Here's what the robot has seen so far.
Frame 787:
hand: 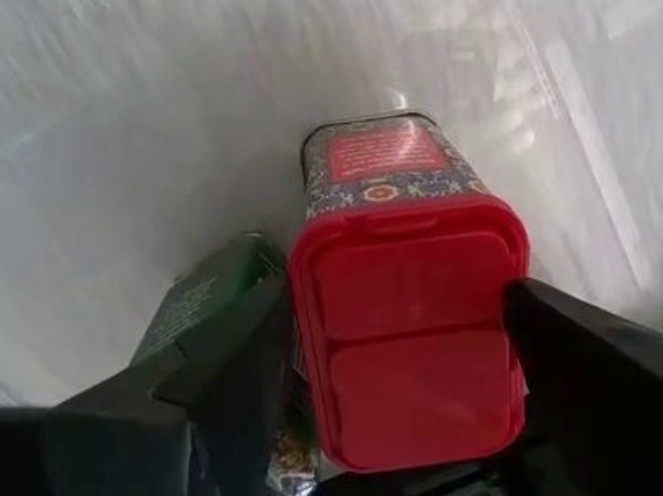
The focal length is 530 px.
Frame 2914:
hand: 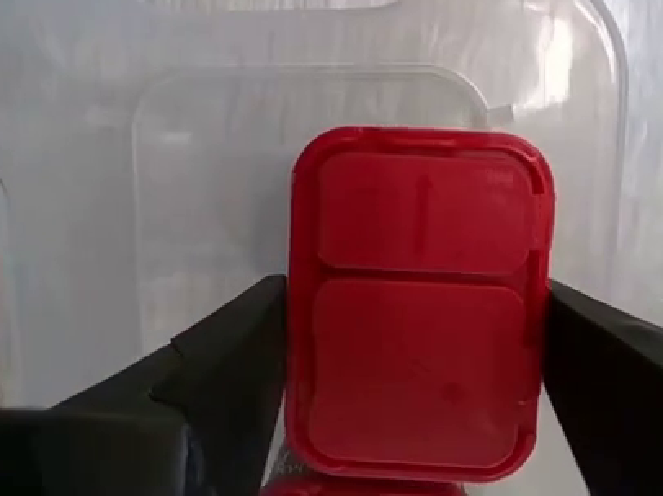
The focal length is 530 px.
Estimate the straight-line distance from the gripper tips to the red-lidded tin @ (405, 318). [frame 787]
Close to 0.7 centimeters.
